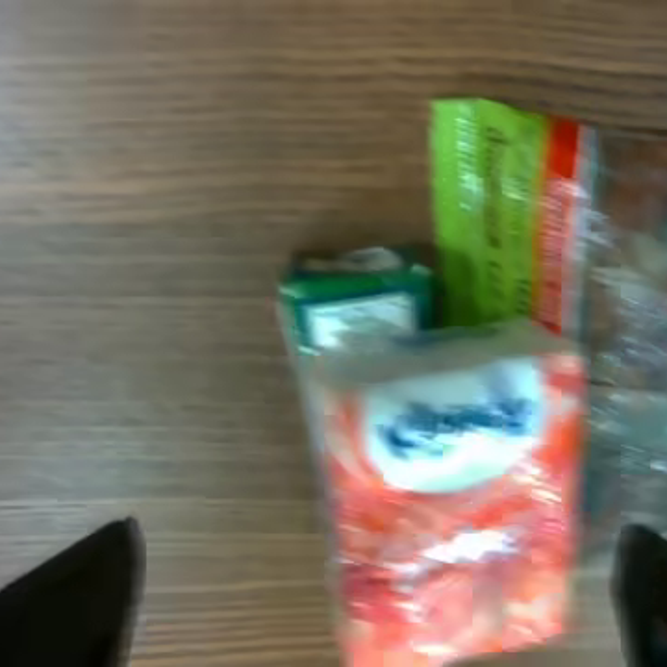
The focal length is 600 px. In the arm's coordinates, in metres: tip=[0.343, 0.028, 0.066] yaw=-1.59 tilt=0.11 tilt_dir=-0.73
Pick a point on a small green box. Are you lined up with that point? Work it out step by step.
Small green box: pixel (354, 295)
Going straight down, the gripper lands at: (369, 478)
Error right in the picture ≈ -0.002 m
Error up in the picture ≈ 0.028 m
Picture right, in the arm's axes = (cos(yaw), sin(yaw)) = (cos(-1.59), sin(-1.59)) = (-0.019, -1.000)
Picture up, in the arm's axes = (-sin(yaw), cos(yaw)) = (1.000, -0.019)
Move = error right · picture right + error up · picture up = -0.002 · (-0.019, -1.000) + 0.028 · (1.000, -0.019) = (0.028, 0.001) m
Goal = tip + move = (0.343, 0.028) + (0.028, 0.001) = (0.371, 0.029) m
Distance to move = √(0.028² + 0.001²) = 0.028 m
Lined up (within 0.02 m)? 0.028 ≥ 0.02, so no
